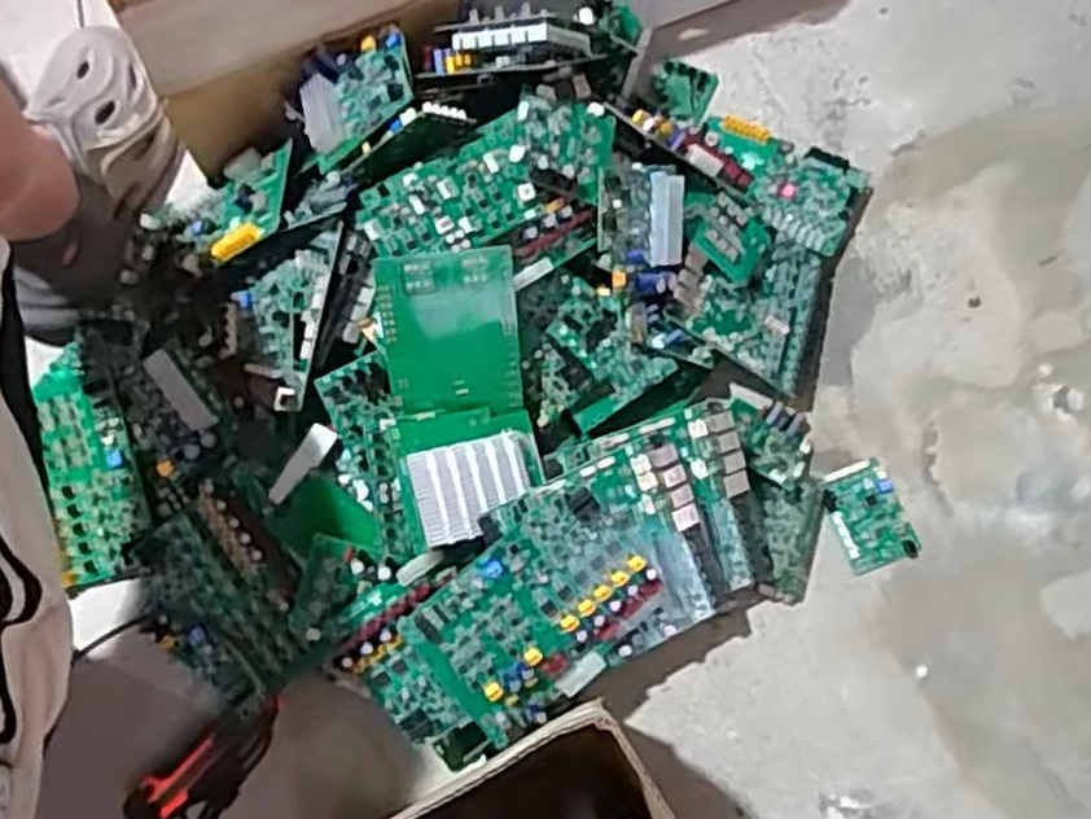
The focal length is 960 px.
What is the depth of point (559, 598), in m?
0.684
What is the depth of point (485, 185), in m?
0.711
